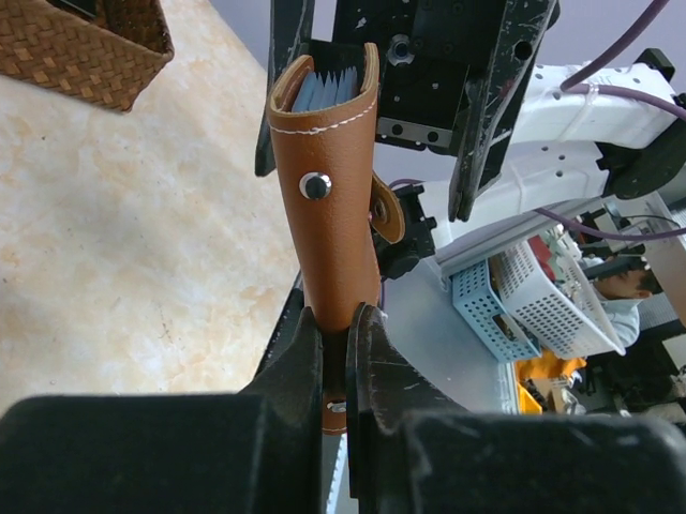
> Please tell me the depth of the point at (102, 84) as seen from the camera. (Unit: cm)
Approximately 39.9 cm.
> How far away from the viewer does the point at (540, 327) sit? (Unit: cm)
Roughly 87.5 cm from the viewpoint.
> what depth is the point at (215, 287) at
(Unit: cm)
It's 44.3 cm away.
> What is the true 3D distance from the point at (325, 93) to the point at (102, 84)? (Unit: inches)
Straight line: 14.5 in.
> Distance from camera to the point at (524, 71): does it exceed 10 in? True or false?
false
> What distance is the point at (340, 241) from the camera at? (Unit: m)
Looks like 0.112 m.
